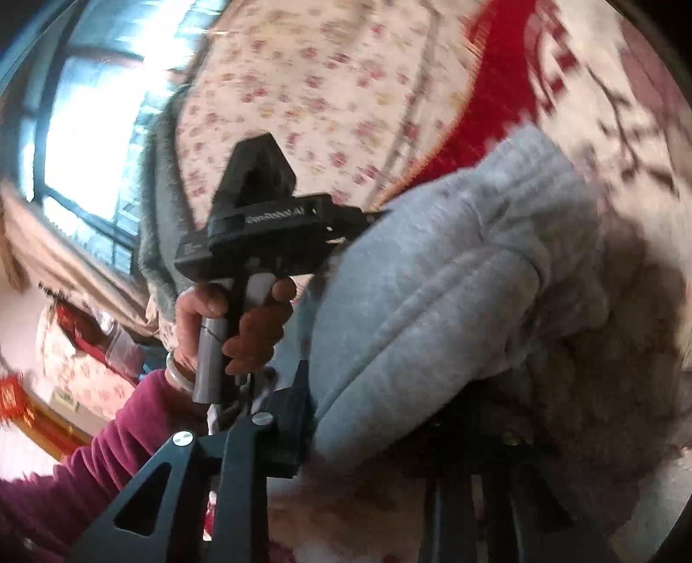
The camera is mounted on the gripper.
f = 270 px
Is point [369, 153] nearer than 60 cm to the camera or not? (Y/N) Y
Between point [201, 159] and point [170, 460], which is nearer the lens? Of the two, point [170, 460] and point [201, 159], the one nearest the camera is point [170, 460].
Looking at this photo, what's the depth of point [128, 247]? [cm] The distance between the lens and point [128, 247] is 110.1 cm.
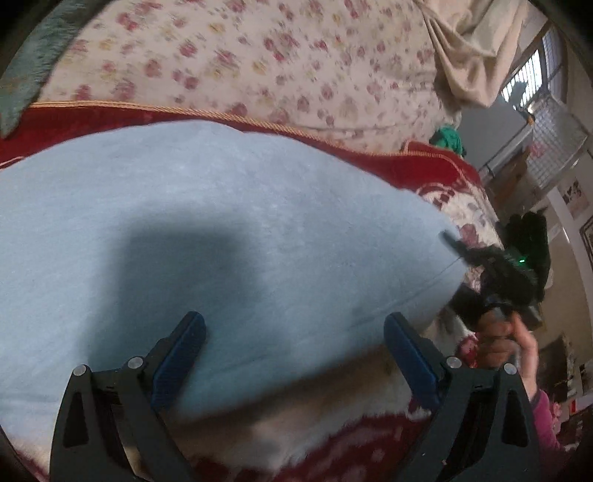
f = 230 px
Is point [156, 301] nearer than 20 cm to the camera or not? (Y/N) Y
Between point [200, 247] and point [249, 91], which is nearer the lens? Of the two, point [249, 91] and point [200, 247], the one nearest the camera is point [200, 247].
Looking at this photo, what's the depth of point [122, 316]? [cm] The distance between the lens and point [122, 316] is 9.2 cm.
